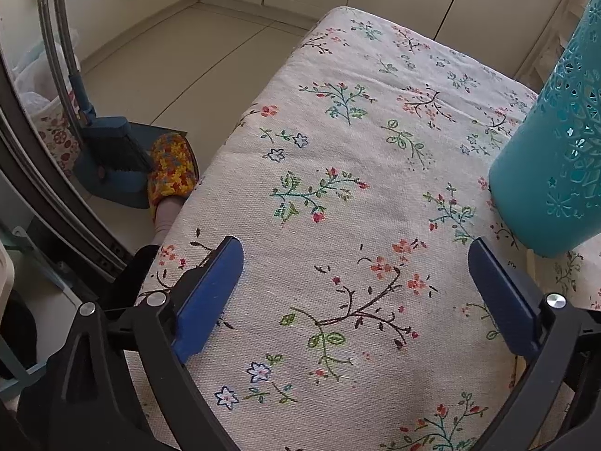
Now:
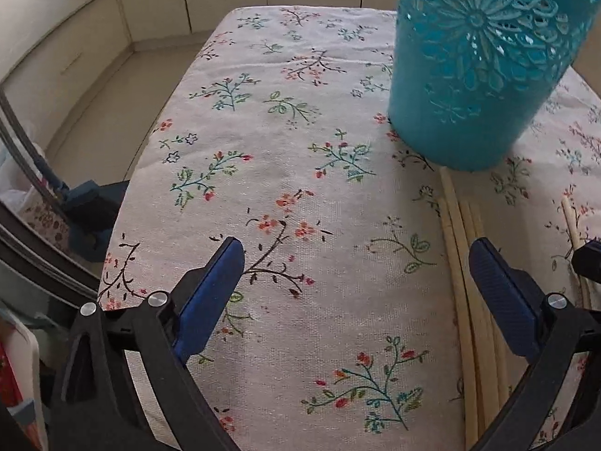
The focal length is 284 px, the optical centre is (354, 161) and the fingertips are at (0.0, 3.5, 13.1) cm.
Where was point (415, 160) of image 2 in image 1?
[506, 235]
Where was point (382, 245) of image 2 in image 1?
[474, 310]
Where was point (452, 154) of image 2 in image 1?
[538, 240]
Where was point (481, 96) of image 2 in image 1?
[590, 205]
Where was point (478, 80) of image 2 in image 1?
[595, 192]
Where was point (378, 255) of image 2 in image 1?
[470, 319]
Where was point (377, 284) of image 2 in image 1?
[465, 345]
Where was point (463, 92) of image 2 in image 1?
[579, 197]
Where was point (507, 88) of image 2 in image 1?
out of view
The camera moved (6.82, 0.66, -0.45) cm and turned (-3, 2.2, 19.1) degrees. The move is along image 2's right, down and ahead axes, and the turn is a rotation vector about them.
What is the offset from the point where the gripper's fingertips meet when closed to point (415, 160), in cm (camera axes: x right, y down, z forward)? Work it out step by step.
Match in image 1: (506, 235)
Lens distortion: too large to triangulate
Depth ≈ 18.1 cm
Right of the camera = (x - centre x) × depth / focal length = (415 - 354) × 18.1 / 284 = 3.9 cm
Down from the camera = (y - centre y) × depth / focal length = (160 - 161) × 18.1 / 284 = -0.1 cm
Offset = (right, down, depth) - fingertips = (3.9, -0.1, 18.1) - (0.0, 3.5, 13.1) = (3.9, -3.6, 5.0) cm
Between the fingers? no
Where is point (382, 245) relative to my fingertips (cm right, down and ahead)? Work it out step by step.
Match in image 1: (474, 310)
Lens distortion: too large to triangulate
Depth ≈ 14.0 cm
Right of the camera ≈ 1.4 cm
Down from the camera ≈ 4.3 cm
Offset = (right, down, depth) - fingertips = (1.4, 4.3, 14.0) - (0.0, 3.5, 13.1) = (1.4, 0.8, 0.9) cm
Between the fingers? maybe
